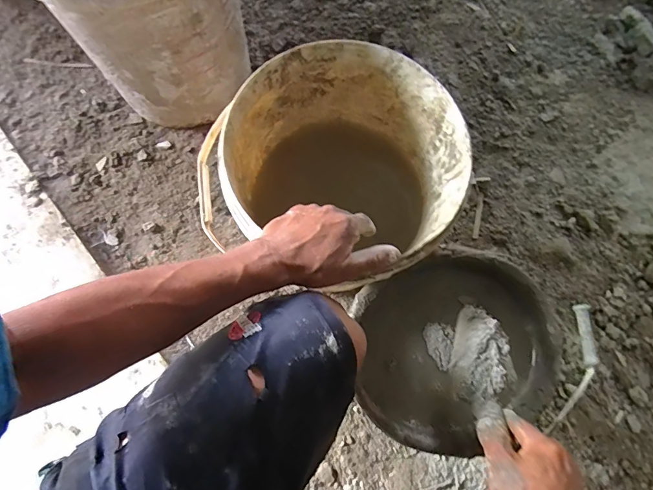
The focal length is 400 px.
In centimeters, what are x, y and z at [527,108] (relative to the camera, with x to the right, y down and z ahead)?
(42.5, -28.8, 85.1)

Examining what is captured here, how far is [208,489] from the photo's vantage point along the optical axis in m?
0.342

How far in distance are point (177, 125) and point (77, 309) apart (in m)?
0.584

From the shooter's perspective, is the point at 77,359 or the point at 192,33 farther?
the point at 192,33

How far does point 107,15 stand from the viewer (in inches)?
20.71

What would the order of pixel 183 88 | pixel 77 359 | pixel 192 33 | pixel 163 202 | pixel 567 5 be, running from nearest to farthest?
pixel 77 359, pixel 192 33, pixel 183 88, pixel 163 202, pixel 567 5

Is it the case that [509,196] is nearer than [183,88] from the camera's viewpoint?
No

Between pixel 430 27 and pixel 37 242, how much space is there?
0.915 m

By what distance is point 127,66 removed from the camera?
62.4cm

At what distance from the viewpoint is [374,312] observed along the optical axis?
0.585 metres

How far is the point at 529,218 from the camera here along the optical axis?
79.1 cm

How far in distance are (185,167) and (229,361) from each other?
0.542 metres

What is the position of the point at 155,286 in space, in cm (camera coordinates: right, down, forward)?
(-14.6, 3.6, 34.4)

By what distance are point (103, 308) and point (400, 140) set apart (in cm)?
50.2

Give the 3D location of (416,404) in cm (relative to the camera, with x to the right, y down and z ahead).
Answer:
(12.5, 22.2, 55.9)

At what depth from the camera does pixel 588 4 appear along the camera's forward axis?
90.3 centimetres

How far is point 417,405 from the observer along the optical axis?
1.832 feet

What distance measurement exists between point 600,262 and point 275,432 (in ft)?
2.361

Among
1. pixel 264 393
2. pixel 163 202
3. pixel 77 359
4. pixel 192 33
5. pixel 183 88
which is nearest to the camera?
pixel 77 359

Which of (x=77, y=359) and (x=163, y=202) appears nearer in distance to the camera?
(x=77, y=359)

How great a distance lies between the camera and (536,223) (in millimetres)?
787

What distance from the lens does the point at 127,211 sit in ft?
2.555

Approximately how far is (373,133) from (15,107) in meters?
0.715
